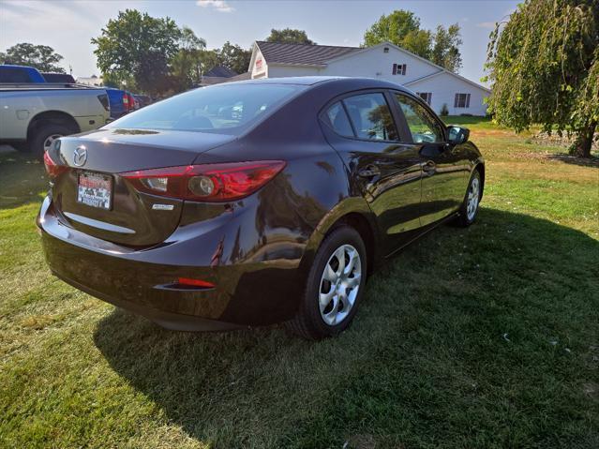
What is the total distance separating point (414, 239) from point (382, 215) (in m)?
0.83

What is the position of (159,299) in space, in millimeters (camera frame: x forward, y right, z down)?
(1911, -661, 355)

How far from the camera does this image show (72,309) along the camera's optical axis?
9.77 feet

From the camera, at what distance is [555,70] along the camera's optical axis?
9820 millimetres

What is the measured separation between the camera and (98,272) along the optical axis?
2.07 metres

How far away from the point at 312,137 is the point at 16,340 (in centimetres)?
231

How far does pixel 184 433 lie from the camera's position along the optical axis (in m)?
1.91

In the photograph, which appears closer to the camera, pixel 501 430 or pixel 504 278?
pixel 501 430

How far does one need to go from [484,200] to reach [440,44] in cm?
6793

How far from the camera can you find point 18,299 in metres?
3.12

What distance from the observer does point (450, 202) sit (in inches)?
159

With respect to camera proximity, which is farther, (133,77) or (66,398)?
(133,77)

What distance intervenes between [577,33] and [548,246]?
26.0ft

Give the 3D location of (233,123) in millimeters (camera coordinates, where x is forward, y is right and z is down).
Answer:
(2298, -373, -576)

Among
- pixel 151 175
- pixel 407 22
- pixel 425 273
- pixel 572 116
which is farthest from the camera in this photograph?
pixel 407 22

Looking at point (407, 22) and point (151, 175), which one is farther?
point (407, 22)

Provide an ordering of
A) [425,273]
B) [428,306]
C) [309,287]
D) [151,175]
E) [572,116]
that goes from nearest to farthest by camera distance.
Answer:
1. [151,175]
2. [309,287]
3. [428,306]
4. [425,273]
5. [572,116]

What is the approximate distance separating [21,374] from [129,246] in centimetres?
110

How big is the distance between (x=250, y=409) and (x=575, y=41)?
1131cm

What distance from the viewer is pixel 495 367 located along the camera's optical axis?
7.61ft

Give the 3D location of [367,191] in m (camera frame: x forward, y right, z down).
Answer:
(2.59, 0.44, -0.21)

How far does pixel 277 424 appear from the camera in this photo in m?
1.95

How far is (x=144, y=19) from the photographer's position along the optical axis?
62.1 m
